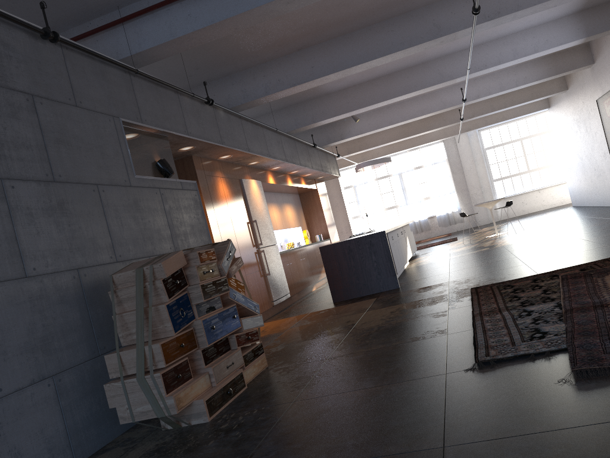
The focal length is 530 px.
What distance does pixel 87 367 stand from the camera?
394cm

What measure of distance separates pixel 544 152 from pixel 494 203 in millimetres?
8406

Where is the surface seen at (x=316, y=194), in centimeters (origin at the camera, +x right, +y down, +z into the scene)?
(-30, -125, 1443)

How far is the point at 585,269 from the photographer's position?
5848 millimetres

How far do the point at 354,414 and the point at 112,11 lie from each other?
4874mm

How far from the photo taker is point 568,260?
22.7 ft

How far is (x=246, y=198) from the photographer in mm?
9137

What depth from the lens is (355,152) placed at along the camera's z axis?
16744mm

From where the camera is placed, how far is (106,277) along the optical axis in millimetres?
4393

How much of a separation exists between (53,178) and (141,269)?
1.01 metres

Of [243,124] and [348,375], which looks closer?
[348,375]

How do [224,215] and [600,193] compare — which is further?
[600,193]

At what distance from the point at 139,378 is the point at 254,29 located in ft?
16.3

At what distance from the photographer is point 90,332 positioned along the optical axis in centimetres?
405

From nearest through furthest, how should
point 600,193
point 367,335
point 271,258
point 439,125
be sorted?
point 367,335
point 271,258
point 600,193
point 439,125

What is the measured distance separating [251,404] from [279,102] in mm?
7762

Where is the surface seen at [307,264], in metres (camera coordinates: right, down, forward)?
(-0.44, 0.53, 11.79)

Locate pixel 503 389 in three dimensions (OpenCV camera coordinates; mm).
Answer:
(997, 839, 2984)

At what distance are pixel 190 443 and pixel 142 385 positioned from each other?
1.81 feet

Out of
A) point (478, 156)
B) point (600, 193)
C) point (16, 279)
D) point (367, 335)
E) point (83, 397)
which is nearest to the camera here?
point (16, 279)

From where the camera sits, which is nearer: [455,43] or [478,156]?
[455,43]

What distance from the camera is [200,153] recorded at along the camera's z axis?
25.0 ft

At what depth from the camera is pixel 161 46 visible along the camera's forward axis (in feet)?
18.2
